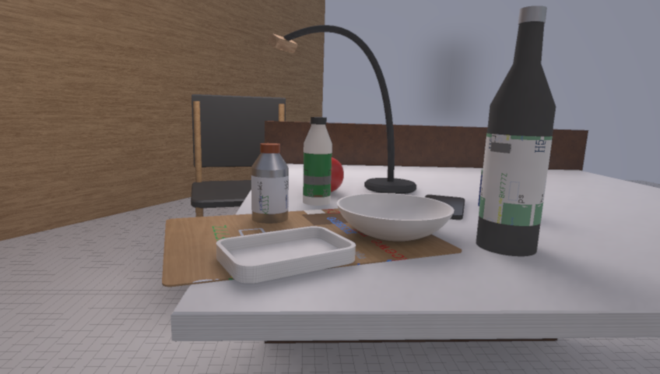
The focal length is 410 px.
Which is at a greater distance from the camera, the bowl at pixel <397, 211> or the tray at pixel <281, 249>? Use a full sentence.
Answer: Between the bowl at pixel <397, 211> and the tray at pixel <281, 249>, the one lying at greater depth is the bowl.
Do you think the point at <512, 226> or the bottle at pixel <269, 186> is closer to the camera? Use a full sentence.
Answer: Looking at the point at <512, 226> and the bottle at pixel <269, 186>, what sits nearer the lens is the point at <512, 226>.
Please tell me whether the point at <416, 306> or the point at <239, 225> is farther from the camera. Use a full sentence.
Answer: Ranking the point at <416, 306> and the point at <239, 225> by depth, the farther comes out as the point at <239, 225>.
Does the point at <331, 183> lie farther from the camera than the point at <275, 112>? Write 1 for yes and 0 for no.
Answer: 0
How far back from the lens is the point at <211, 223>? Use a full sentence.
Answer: The distance from the camera to the point at <211, 223> is 605mm.
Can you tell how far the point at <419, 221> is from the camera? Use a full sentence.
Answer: Seen from the camera, the point at <419, 221> lies at a depth of 499mm.
